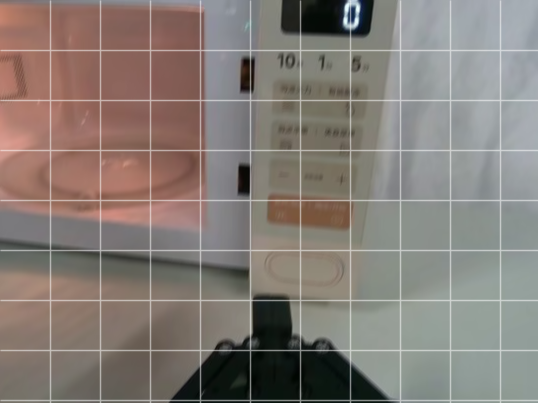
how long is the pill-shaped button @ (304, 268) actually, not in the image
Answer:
Roughly 5.8 cm.
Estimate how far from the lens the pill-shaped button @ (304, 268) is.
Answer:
Roughly 29.0 cm.
